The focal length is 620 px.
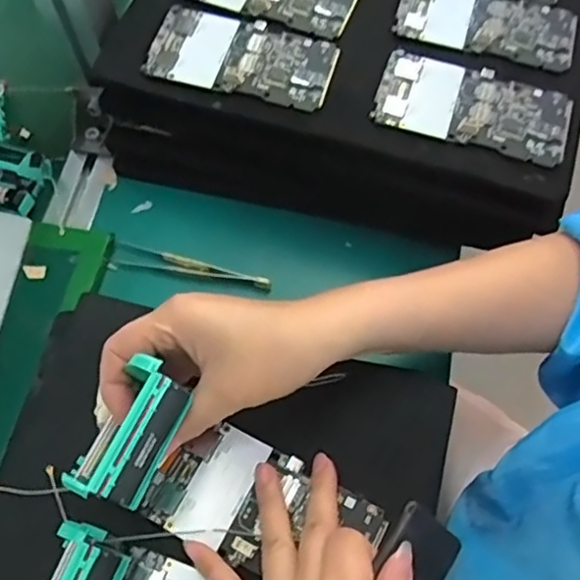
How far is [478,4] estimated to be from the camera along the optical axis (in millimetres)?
467

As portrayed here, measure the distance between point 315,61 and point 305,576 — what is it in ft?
1.104

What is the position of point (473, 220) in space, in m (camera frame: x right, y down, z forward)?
(0.131, -0.049, 0.441)

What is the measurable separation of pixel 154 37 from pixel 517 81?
10.12 inches

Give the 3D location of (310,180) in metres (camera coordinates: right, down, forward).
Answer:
(0.016, -0.082, 0.467)

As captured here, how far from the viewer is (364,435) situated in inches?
15.38

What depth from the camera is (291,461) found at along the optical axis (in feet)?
1.144

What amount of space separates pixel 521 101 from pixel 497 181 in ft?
0.222

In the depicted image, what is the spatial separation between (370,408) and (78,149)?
1.080ft

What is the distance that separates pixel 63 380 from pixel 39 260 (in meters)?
0.127

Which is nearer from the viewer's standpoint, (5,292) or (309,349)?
(309,349)

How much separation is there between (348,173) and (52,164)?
25.0cm

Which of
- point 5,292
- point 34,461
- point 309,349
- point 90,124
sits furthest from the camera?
point 90,124

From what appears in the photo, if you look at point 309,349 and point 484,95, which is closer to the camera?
point 309,349

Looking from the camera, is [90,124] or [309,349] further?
[90,124]

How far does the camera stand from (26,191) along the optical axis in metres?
0.498

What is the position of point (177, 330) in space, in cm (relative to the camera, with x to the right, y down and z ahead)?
(-5.7, 2.1, 31.3)

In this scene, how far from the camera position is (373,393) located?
390mm

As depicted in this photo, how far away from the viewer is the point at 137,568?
1.073 ft

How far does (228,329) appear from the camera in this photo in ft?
1.036

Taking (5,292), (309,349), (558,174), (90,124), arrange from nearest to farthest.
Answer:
(309,349)
(558,174)
(5,292)
(90,124)

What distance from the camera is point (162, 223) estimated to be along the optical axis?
505 mm

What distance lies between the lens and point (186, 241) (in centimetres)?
50.9
